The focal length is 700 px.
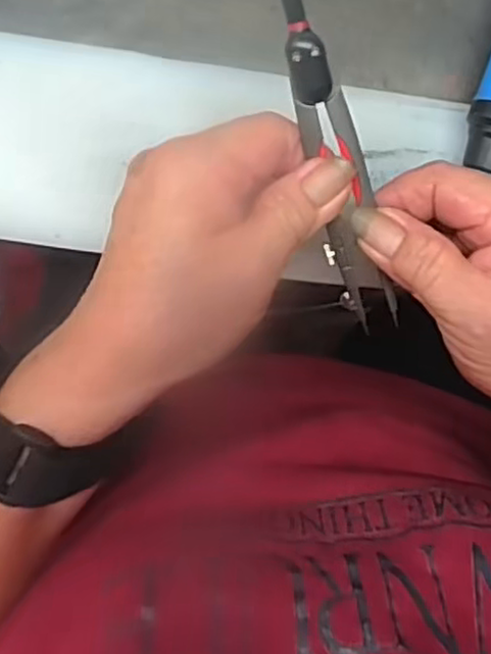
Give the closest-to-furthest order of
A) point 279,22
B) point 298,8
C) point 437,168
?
1. point 298,8
2. point 437,168
3. point 279,22

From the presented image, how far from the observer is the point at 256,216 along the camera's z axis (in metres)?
0.223

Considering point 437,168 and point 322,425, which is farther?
point 322,425

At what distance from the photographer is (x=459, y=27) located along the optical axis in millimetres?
324

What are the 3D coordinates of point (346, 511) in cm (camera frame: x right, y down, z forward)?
(4.0, 7.1, 28.5)

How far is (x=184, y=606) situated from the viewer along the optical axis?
244mm

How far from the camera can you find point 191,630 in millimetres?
236

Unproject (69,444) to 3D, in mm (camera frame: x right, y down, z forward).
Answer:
(-53, 35, 228)

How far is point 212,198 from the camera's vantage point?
0.215 metres

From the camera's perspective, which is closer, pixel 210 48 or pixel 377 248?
pixel 377 248

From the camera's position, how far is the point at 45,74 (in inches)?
12.46

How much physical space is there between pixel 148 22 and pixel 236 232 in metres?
0.159

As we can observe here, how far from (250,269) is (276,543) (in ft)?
0.351

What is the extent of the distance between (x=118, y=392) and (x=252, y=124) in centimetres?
9.5

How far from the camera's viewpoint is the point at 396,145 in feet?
1.056

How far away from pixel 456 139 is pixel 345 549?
18.9 cm

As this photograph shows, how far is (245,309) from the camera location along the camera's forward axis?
0.220 metres

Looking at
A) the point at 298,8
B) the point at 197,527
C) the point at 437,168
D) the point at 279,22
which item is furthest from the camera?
the point at 279,22

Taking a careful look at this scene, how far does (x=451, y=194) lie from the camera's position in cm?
23.2

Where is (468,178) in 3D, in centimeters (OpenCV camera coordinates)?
(7.6, -5.1, 23.0)

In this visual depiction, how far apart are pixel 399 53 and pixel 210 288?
18.6 cm

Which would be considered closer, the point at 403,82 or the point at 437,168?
the point at 437,168
